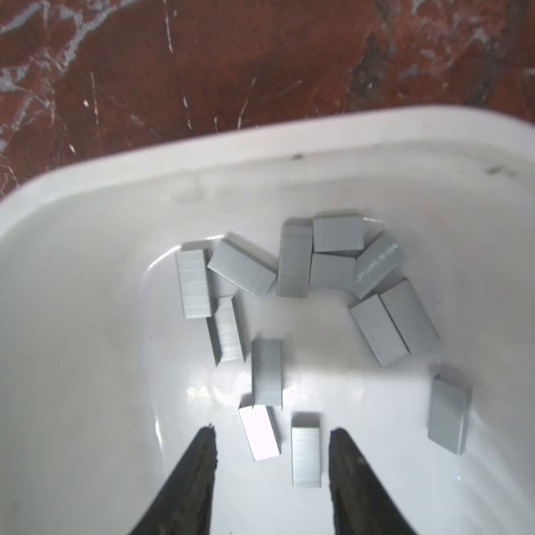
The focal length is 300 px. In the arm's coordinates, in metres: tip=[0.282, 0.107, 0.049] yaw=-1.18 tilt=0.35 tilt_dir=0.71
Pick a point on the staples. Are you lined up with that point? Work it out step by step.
Staples: at (293, 258)
Going straight down, the gripper lands at: (274, 382)
Offset right in the image ≈ 0.008 m
Offset up in the image ≈ 0.050 m
Image right, in the arm's axes = (cos(yaw), sin(yaw)) = (cos(-1.18), sin(-1.18)) = (0.381, -0.925)
Image up, in the arm's axes = (-sin(yaw), cos(yaw)) = (0.925, 0.381)
Move = offset right · image right + offset up · image up = 0.008 · (0.381, -0.925) + 0.050 · (0.925, 0.381) = (0.049, 0.012) m
New position = tip + move = (0.282, 0.107) + (0.049, 0.012) = (0.331, 0.119) m
Length of the move = √(0.049² + 0.012²) = 0.050 m
Lined up (within 0.02 m)? 0.050 ≥ 0.02, so no
